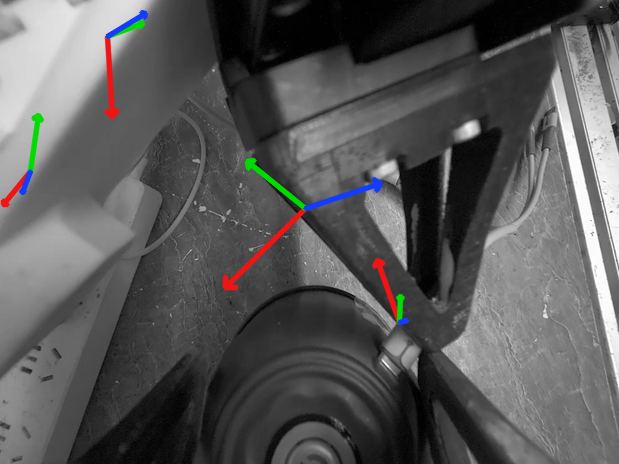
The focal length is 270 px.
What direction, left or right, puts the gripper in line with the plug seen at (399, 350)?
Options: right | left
right
